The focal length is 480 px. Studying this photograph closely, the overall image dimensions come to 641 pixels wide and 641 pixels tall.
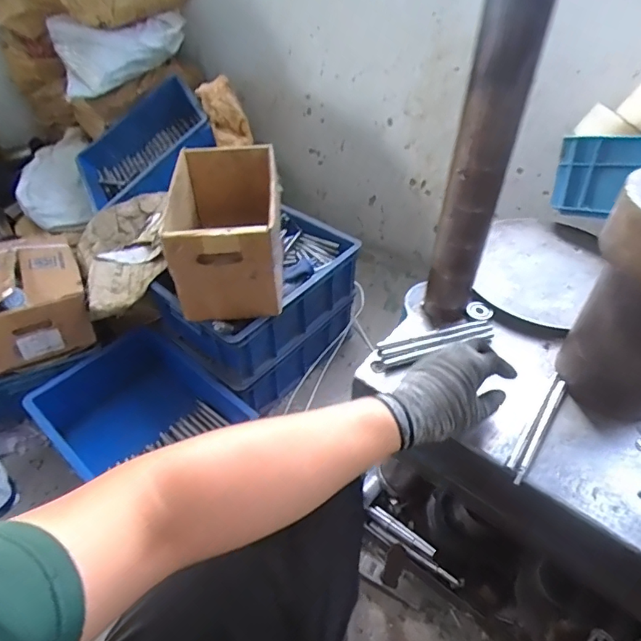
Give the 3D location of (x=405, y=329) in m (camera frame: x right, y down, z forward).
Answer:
(0.122, 0.013, 0.691)

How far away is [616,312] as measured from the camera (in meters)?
0.51

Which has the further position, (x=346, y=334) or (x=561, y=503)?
(x=346, y=334)

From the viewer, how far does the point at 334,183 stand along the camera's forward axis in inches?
57.12

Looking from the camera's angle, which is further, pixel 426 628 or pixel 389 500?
pixel 389 500

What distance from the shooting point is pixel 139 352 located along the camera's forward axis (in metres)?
1.09

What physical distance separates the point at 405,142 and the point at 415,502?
88.2 cm

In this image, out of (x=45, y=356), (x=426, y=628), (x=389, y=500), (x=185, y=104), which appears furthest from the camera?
(x=185, y=104)

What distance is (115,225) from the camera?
118.0 centimetres

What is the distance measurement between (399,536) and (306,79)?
45.86 inches

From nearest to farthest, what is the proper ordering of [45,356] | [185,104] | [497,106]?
[497,106]
[45,356]
[185,104]

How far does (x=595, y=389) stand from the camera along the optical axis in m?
0.57

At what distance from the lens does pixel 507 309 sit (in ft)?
2.27

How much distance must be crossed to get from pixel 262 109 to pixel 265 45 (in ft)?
0.62

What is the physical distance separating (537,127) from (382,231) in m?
0.52

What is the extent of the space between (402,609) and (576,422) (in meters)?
0.47

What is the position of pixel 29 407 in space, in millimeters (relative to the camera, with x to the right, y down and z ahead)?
(-577, 171, 951)

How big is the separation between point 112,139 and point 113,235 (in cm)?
33.9

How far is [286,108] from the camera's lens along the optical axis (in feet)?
4.69

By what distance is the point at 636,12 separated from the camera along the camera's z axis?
83.8 cm

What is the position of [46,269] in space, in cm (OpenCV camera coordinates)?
(-60.3, -11.2, 105.7)

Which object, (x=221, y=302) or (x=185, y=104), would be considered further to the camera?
(x=185, y=104)

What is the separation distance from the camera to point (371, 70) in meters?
1.17
